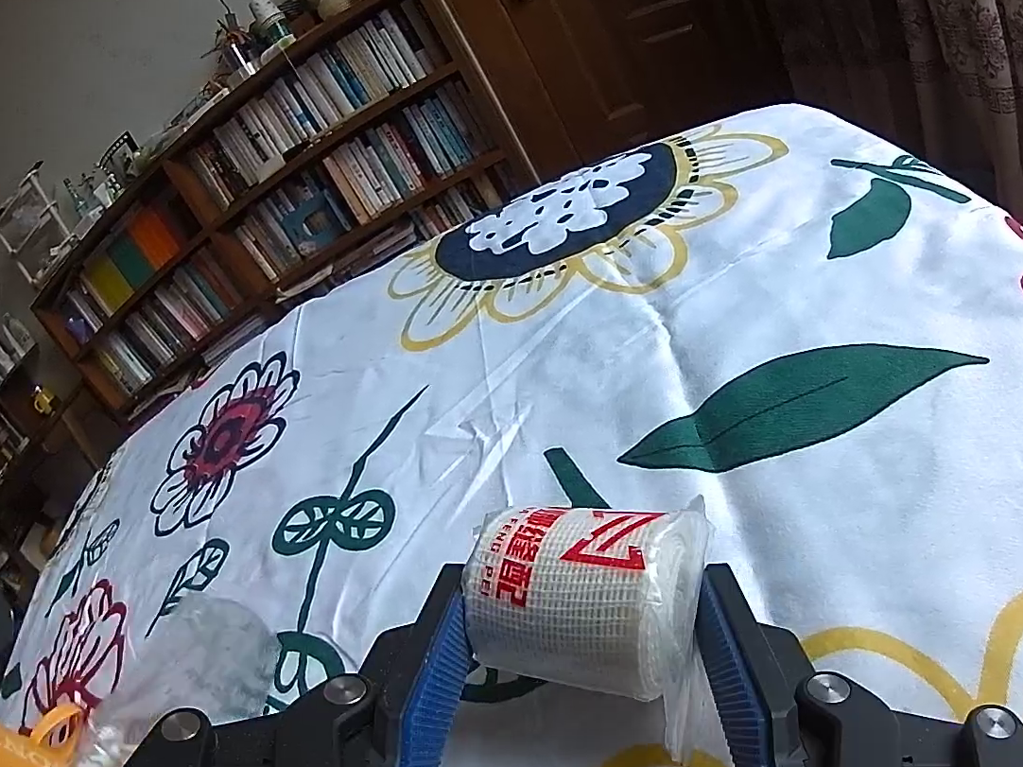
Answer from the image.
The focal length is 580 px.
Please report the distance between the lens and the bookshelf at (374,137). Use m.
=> 1.270 m
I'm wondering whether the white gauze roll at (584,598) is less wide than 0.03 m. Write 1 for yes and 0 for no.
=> 0
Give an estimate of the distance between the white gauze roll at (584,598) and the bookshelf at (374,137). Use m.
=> 1.498 m
